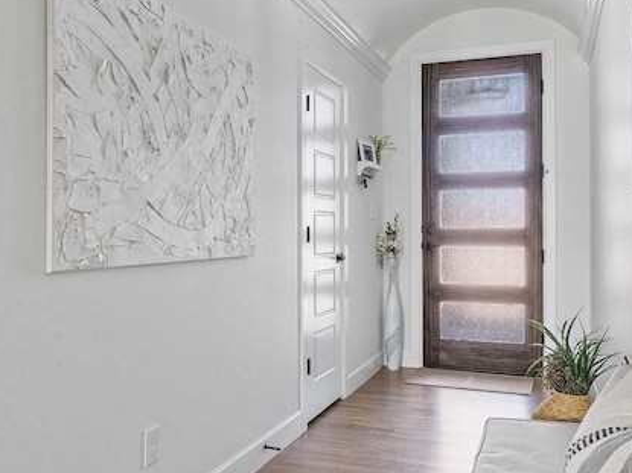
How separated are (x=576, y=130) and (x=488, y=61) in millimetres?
884

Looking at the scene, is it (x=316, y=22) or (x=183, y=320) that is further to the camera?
(x=316, y=22)

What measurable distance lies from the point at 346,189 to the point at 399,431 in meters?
1.65

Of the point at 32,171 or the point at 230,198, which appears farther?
the point at 230,198

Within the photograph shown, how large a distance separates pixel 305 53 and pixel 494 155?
2.02 m

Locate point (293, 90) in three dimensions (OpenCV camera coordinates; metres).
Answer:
(-0.12, -0.79, 3.28)

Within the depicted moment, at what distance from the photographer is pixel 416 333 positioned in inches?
196

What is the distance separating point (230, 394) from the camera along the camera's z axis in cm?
262

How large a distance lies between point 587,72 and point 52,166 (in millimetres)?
4093

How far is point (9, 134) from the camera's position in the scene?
1.58 meters

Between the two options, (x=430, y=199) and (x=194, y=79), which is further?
(x=430, y=199)

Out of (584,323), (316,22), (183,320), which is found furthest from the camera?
(584,323)

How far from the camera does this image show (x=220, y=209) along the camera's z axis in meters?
2.49

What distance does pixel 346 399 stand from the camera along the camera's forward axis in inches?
159

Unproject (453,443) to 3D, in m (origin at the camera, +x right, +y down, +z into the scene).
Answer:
(0.72, 1.08, 3.14)

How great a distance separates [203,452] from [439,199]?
3133 millimetres

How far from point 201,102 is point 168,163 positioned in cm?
34

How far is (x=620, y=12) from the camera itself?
7.90ft

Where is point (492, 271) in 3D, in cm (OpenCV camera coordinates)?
(141, 28, 479)

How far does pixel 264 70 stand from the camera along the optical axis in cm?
295

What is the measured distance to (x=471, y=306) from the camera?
4855 mm

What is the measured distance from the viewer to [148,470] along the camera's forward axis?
2.09 m

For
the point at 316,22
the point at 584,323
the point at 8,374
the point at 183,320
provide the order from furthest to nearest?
the point at 584,323 → the point at 316,22 → the point at 183,320 → the point at 8,374
